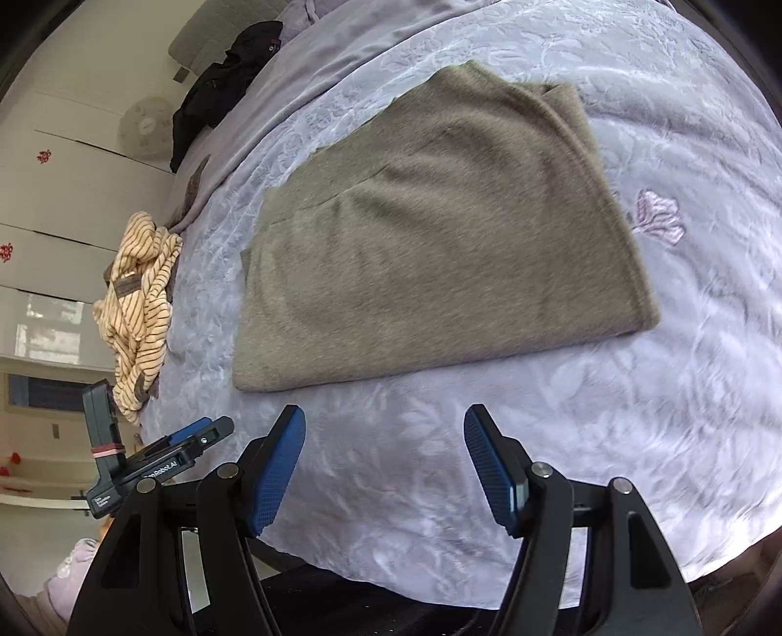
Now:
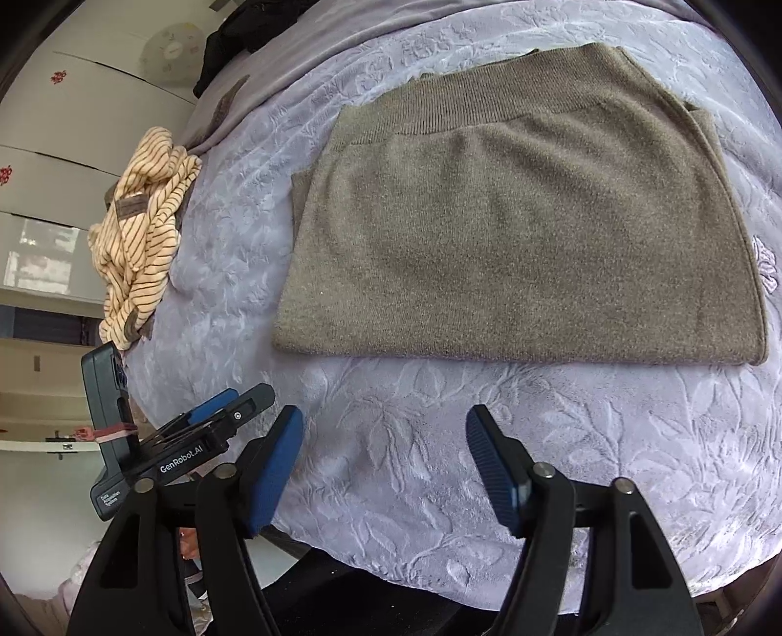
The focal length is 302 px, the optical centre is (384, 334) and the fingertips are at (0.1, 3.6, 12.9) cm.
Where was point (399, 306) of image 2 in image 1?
[306, 347]
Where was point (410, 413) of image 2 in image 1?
[321, 426]
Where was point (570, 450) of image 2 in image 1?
[421, 442]
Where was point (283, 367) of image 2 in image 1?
[248, 405]
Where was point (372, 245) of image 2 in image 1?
[288, 304]
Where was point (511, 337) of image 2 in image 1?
[370, 358]
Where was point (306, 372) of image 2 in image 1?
[261, 406]
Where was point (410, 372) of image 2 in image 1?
[321, 395]
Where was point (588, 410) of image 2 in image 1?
[437, 407]
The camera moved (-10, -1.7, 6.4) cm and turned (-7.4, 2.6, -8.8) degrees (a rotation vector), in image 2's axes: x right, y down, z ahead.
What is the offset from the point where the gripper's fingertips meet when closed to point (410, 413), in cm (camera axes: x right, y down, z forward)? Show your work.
Same point in image 1: (321, 426)
Lens distortion: small
Corrected for the turn = (321, 426) rotated by (7.4, -2.6, 8.8) degrees = (298, 374)
Parallax in x = 298 - 410 = -112 px
Pixels from centre = 298 - 384 = -86 px
Depth = (focal length · move right - pixels from centre · move ahead) / parallax = (302 · (-10) - (-86) · 6.4) / (-112) = (-3020 - (-550.4)) / (-112) = -2469.6 / (-112) = 22.1 cm
Right of the camera = (x - centre x) · depth / focal length = (410 - 384) · 22.1 / 302 = 1.9 cm
Down from the camera = (y - centre y) · depth / focal length = (413 - 334) · 22.1 / 302 = 5.8 cm
From the fingertips = (right, down, depth) - fingertips = (1.9, 5.8, 22.1) - (0.1, 3.6, 12.9) = (1.8, 2.2, 9.2) cm
Between the fingers? no
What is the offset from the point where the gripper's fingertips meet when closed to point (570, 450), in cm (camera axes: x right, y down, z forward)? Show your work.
Same point in image 1: (421, 442)
Lens distortion: too large to triangulate
Depth by eye ≈ 14.4 cm
Right of the camera ≈ 11.0 cm
Down from the camera ≈ 6.8 cm
From the fingertips = (right, down, depth) - fingertips = (11.0, 6.8, 14.4) - (0.1, 3.6, 12.9) = (10.9, 3.2, 1.5) cm
Between the fingers? no
